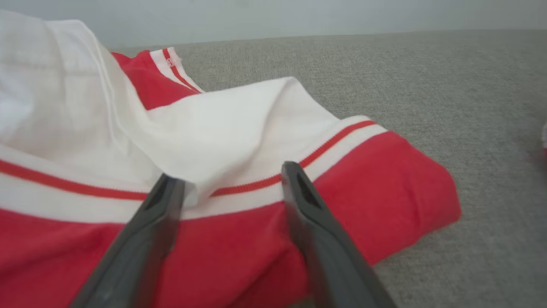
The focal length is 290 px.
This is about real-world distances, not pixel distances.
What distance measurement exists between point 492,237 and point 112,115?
0.456 feet

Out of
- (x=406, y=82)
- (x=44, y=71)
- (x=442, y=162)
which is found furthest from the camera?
(x=406, y=82)

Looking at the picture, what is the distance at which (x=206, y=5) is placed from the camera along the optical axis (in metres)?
0.344

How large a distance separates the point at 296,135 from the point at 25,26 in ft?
0.354

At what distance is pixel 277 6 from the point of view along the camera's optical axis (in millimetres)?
355

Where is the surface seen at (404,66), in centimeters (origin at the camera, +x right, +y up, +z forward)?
(8.7, 5.9, 19.8)

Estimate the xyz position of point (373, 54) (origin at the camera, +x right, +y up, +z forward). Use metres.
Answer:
(0.073, 0.073, 0.212)

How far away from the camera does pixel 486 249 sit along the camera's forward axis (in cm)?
10.2

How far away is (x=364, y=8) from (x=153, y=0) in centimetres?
26.9

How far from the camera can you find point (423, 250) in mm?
101

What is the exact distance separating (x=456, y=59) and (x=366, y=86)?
0.285 ft

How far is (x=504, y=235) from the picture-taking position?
0.107 m

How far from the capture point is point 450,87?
0.179 m

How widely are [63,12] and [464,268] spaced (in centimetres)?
46.1

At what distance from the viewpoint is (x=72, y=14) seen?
1.083 ft

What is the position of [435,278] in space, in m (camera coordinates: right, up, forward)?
(0.050, -0.038, 0.094)

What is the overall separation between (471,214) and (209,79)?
148 millimetres

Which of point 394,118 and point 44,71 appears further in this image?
point 394,118

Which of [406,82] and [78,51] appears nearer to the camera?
[78,51]

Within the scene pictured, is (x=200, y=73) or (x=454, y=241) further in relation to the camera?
(x=200, y=73)

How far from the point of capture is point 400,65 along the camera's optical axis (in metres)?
0.199

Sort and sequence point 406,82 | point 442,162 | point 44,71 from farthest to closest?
point 406,82
point 442,162
point 44,71

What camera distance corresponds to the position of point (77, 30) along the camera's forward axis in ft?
0.315
